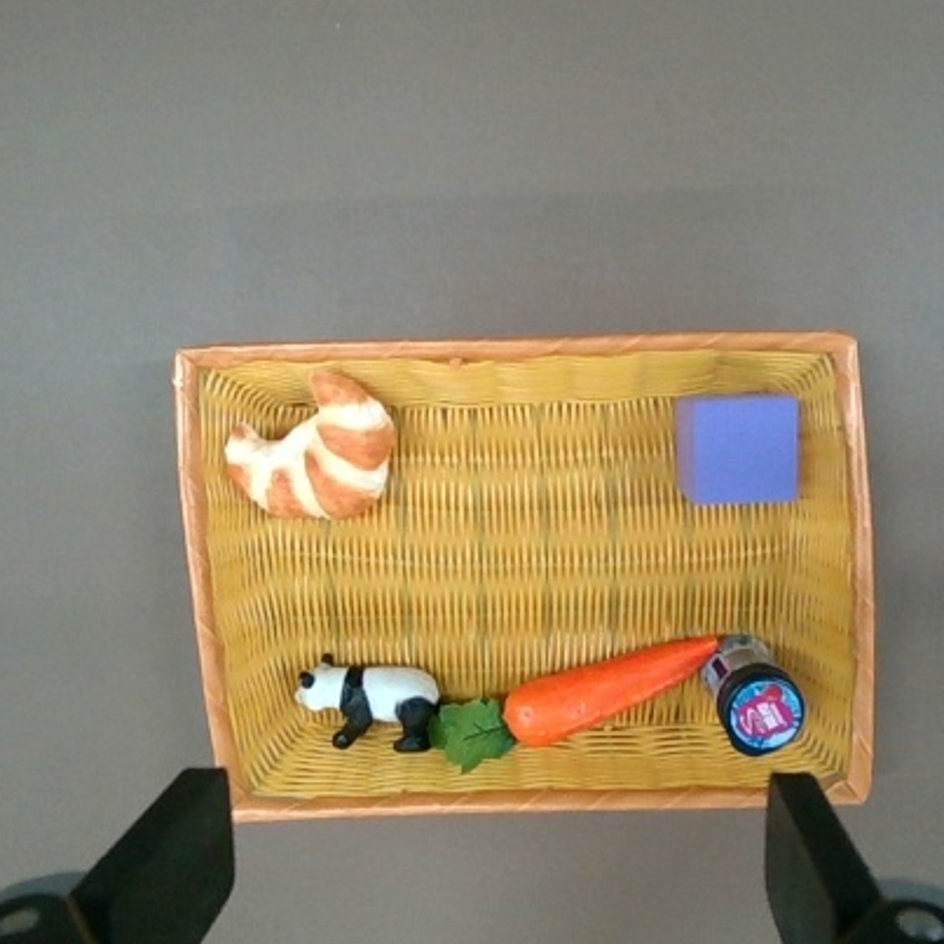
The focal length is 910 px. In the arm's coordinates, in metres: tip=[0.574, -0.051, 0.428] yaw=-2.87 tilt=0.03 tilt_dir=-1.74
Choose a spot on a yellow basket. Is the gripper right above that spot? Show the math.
Yellow basket: pixel (523, 556)
Spot straight below the gripper: (533, 538)
Offset right in the picture ≈ -0.006 m
Offset up in the picture ≈ -0.012 m
Picture right, in the arm's axes = (cos(yaw), sin(yaw)) = (cos(-2.87), sin(-2.87)) = (-0.963, -0.268)
Picture up, in the arm's axes = (-sin(yaw), cos(yaw)) = (0.268, -0.963)
Move = offset right × picture right + offset up × picture up = -0.006 × (-0.963, -0.268) + (-0.012) × (0.268, -0.963) = (0.003, 0.013) m
Goal = tip + move = (0.574, -0.051) + (0.003, 0.013) = (0.577, -0.038) m
Distance to move = √(0.003² + 0.013²) = 0.013 m
Lined up (within 0.02 m)? 0.013 < 0.02, so yes
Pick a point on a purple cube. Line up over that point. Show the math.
Purple cube: pixel (739, 446)
Spot straight below the gripper: (533, 538)
Offset right in the picture ≈ 0.120 m
Offset up in the picture ≈ 0.060 m
Picture right, in the arm's axes = (cos(yaw), sin(yaw)) = (cos(-2.87), sin(-2.87)) = (-0.963, -0.268)
Picture up, in the arm's axes = (-sin(yaw), cos(yaw)) = (0.268, -0.963)
Move = offset right × picture right + offset up × picture up = 0.120 × (-0.963, -0.268) + 0.060 × (0.268, -0.963) = (-0.099, -0.090) m
Goal = tip + move = (0.574, -0.051) + (-0.099, -0.090) = (0.475, -0.141) m
Distance to move = √((-0.099)² + (-0.090)²) = 0.134 m
Lined up to begin with (within 0.02 m)? 0.134 ≥ 0.02, so no
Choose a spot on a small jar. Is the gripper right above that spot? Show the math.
Small jar: pixel (757, 694)
Spot straight below the gripper: (533, 538)
Offset right in the picture ≈ 0.128 m
Offset up in the picture ≈ -0.081 m
Picture right, in the arm's axes = (cos(yaw), sin(yaw)) = (cos(-2.87), sin(-2.87)) = (-0.963, -0.268)
Picture up, in the arm's axes = (-sin(yaw), cos(yaw)) = (0.268, -0.963)
Move = offset right × picture right + offset up × picture up = 0.128 × (-0.963, -0.268) + (-0.081) × (0.268, -0.963) = (-0.145, 0.044) m
Goal = tip + move = (0.574, -0.051) + (-0.145, 0.044) = (0.429, -0.007) m
Distance to move = √((-0.145)² + 0.044²) = 0.152 m
Lined up (within 0.02 m)? 0.152 ≥ 0.02, so no
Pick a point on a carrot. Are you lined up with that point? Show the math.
Carrot: pixel (610, 689)
Spot straight below the gripper: (533, 538)
Offset right in the picture ≈ 0.048 m
Offset up in the picture ≈ -0.093 m
Picture right, in the arm's axes = (cos(yaw), sin(yaw)) = (cos(-2.87), sin(-2.87)) = (-0.963, -0.268)
Picture up, in the arm's axes = (-sin(yaw), cos(yaw)) = (0.268, -0.963)
Move = offset right × picture right + offset up × picture up = 0.048 × (-0.963, -0.268) + (-0.093) × (0.268, -0.963) = (-0.071, 0.077) m
Goal = tip + move = (0.574, -0.051) + (-0.071, 0.077) = (0.503, 0.026) m
Distance to move = √((-0.071)² + 0.077²) = 0.105 m
Lined up (within 0.02 m)? 0.105 ≥ 0.02, so no
